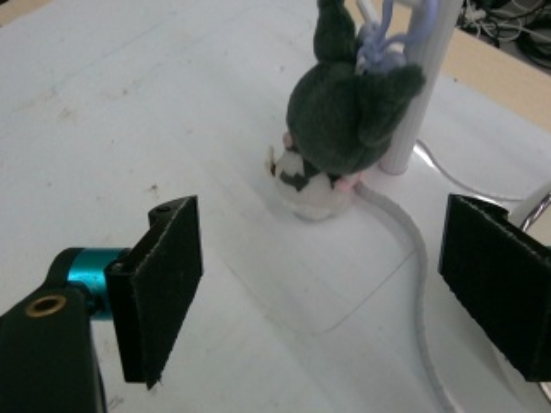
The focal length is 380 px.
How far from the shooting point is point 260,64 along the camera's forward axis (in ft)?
1.123

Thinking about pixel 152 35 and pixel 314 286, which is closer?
pixel 314 286

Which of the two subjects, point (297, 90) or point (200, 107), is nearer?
point (297, 90)

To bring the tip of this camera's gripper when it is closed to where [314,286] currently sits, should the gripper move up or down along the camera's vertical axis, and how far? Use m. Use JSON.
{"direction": "down", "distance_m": 0.044}

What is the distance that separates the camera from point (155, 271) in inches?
3.09

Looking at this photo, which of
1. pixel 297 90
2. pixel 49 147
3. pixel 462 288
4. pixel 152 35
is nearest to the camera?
pixel 462 288

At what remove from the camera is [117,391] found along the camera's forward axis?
0.218 metres

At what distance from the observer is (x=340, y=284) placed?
0.236 metres

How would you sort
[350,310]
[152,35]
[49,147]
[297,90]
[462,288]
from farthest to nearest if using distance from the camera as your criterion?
[152,35], [49,147], [350,310], [297,90], [462,288]

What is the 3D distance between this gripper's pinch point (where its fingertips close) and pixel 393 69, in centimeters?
8.4

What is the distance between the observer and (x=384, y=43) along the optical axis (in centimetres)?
17.8

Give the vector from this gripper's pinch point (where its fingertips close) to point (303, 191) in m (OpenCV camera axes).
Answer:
(0.007, -0.015, 0.116)

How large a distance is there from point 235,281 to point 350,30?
162 millimetres

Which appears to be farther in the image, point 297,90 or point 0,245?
point 0,245

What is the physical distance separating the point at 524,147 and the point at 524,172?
0.079ft

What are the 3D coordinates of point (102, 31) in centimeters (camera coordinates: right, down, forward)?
(-18.1, -18.3, 39.2)

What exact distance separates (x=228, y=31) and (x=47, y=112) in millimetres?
185

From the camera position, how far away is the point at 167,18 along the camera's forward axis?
0.393 meters

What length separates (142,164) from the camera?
299 millimetres

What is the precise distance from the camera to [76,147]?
0.316m

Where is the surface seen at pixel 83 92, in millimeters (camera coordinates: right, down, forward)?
(-178, -106, 349)

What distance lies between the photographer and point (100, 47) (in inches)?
14.98

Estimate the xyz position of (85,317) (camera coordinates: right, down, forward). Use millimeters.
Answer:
(-31, 18, 62)

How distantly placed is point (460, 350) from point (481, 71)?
259 mm

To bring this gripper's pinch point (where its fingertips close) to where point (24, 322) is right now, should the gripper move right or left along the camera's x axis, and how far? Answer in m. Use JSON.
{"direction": "left", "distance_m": 0.051}

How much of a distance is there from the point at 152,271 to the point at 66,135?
11.82 inches

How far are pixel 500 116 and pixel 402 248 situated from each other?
0.468ft
